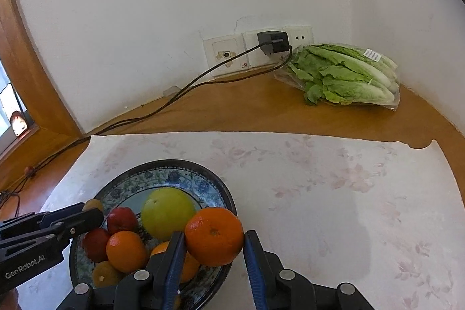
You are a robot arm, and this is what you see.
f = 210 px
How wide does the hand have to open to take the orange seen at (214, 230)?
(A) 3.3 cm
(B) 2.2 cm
A
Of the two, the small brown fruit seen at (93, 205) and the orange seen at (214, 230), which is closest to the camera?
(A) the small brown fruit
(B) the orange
B
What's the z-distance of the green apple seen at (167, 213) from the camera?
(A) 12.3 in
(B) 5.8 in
B
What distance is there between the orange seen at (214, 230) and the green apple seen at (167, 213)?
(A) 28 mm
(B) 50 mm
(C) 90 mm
B
